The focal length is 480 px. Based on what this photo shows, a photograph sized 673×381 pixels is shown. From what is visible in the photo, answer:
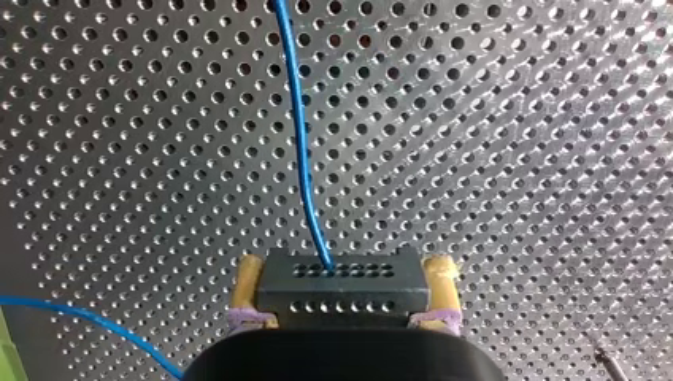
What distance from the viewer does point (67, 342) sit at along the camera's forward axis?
44.8 centimetres

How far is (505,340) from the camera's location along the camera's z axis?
17.36 inches

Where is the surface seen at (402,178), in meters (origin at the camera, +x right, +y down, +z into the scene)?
(0.048, -0.019, 0.359)

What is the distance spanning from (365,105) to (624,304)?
28.7 cm

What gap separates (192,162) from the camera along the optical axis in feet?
1.169

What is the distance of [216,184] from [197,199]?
0.062 feet

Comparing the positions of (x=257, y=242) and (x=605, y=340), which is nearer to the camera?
(x=257, y=242)

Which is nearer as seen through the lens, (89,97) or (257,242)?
(89,97)

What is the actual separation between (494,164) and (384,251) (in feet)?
0.362

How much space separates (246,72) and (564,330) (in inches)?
13.89

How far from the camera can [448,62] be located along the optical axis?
1.045ft

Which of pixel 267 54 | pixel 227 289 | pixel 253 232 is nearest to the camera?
pixel 267 54

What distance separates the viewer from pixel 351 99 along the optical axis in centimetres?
33.1

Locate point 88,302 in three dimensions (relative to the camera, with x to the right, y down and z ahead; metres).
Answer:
(-0.221, 0.087, 0.424)

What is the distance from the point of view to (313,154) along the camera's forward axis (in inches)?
13.85

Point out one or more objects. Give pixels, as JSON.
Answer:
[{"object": "blue cable", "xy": [300, 143]}, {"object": "dark grey connector", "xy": [342, 284]}]

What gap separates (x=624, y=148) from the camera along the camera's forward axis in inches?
13.61

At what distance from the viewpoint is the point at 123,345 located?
44.8cm
